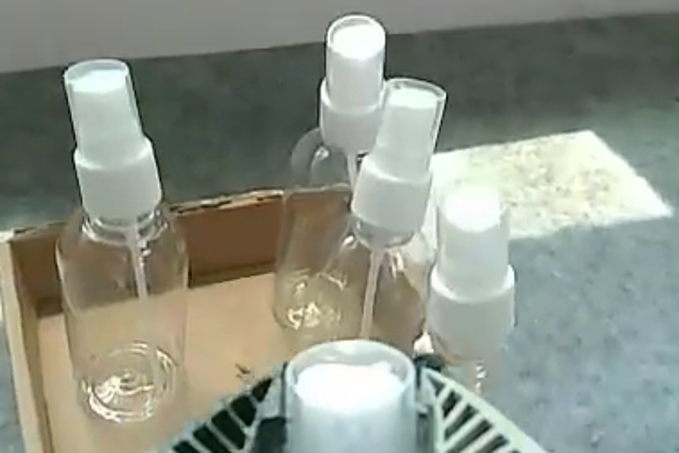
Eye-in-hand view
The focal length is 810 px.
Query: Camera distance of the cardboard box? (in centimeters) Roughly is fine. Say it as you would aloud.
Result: twenty-nine centimetres
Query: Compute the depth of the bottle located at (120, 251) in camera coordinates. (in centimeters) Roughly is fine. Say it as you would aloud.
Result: twenty-four centimetres
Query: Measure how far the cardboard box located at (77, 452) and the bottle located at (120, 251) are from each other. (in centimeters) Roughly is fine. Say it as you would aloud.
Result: nine centimetres
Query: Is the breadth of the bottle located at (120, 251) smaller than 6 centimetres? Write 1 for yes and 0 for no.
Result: 1
